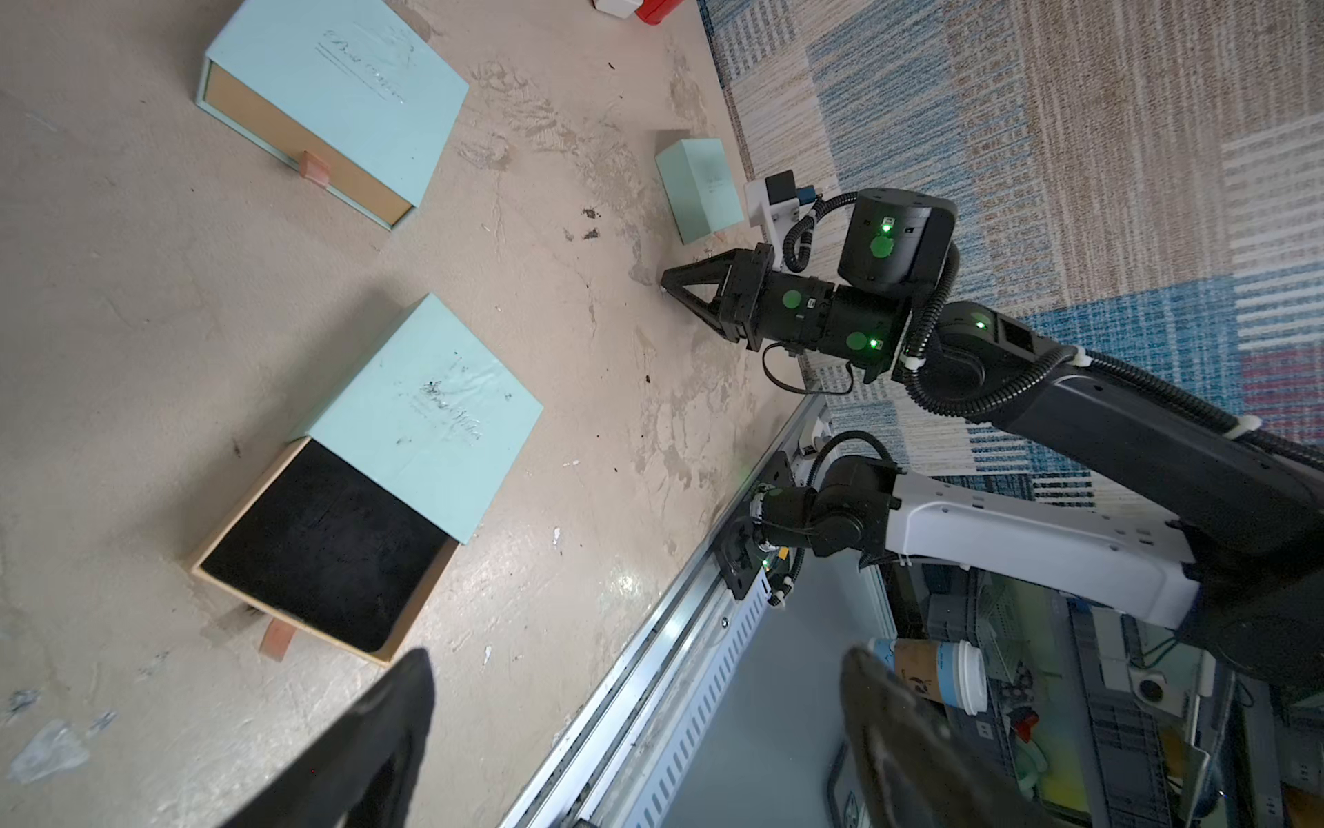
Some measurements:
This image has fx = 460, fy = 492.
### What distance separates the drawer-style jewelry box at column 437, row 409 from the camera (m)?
0.233m

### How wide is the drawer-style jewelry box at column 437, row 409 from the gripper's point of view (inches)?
3.3in

